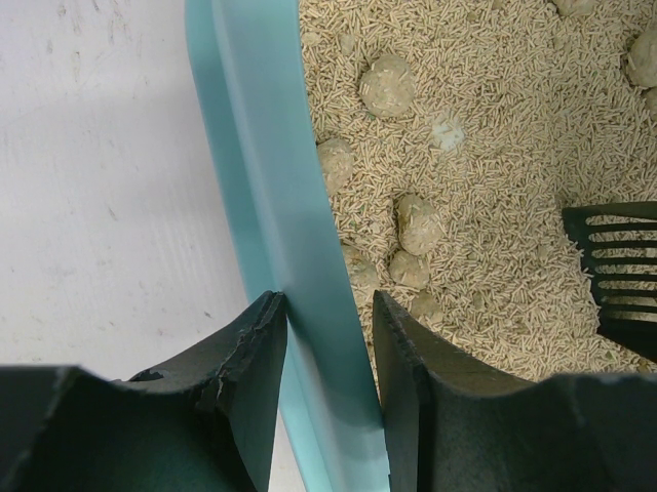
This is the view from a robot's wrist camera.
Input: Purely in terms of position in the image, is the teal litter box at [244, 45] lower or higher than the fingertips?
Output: higher
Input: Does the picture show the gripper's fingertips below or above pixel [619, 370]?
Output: above
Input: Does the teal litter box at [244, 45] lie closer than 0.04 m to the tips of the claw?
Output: no
